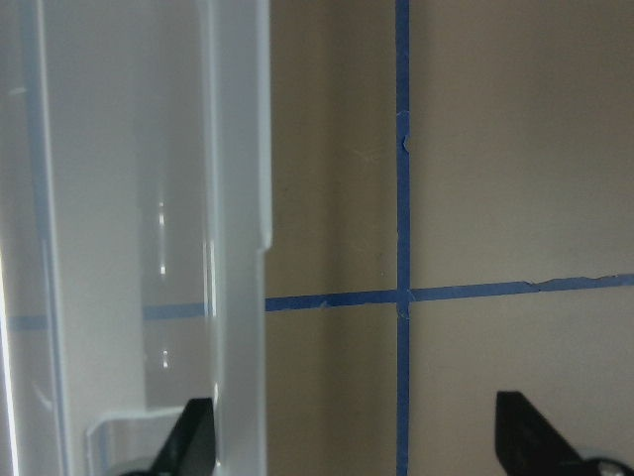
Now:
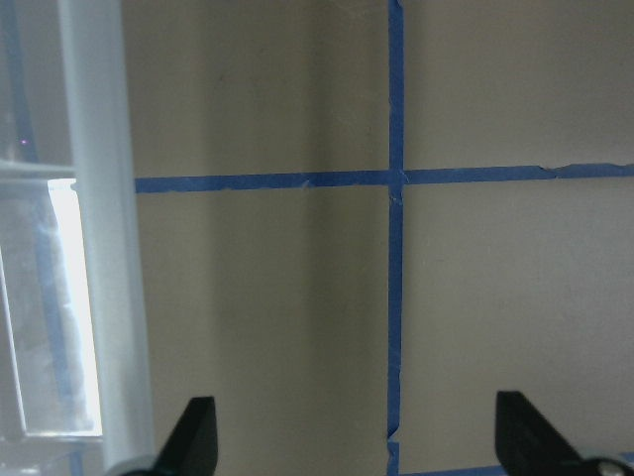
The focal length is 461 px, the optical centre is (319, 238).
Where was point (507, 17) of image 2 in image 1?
[496, 158]
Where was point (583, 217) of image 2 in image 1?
[564, 324]
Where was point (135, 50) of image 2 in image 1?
[171, 191]
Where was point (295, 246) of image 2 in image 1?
[313, 360]
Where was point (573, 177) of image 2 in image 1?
[554, 290]
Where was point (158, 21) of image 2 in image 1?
[193, 166]
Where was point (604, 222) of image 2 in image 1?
[582, 327]
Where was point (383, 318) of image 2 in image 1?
[392, 422]
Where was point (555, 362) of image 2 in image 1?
hidden
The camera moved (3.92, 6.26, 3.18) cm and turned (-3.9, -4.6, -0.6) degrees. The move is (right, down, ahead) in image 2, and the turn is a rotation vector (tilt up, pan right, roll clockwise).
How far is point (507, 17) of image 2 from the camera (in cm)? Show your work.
In image 1: (496, 158)
Lens distortion: small
Without the rotation = (496, 158) rotated by (3.9, 4.6, 0.6) degrees = (544, 124)
Disparity in y = 124 - 17 = 107 px
Pixels from centre = 124 - 238 = -114 px
Depth = (focal length * move down - pixels from centre * move ahead) / disparity = (461 * 6.26 - (-114) * 3.18) / 107 = (2885.86 - (-362.52)) / 107 = 3248.38 / 107 = 30.4 cm
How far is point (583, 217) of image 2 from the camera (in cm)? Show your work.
In image 1: (564, 324)
Lens distortion: small
Without the rotation = (564, 324) rotated by (3.9, 4.6, 0.6) degrees = (610, 298)
Disparity in y = 298 - 217 = 81 px
Pixels from centre = 298 - 238 = 60 px
Depth = (focal length * move down - pixels from centre * move ahead) / disparity = (461 * 6.26 - 60 * 3.18) / 81 = (2885.86 - 190.8) / 81 = 2695.06 / 81 = 33.3 cm
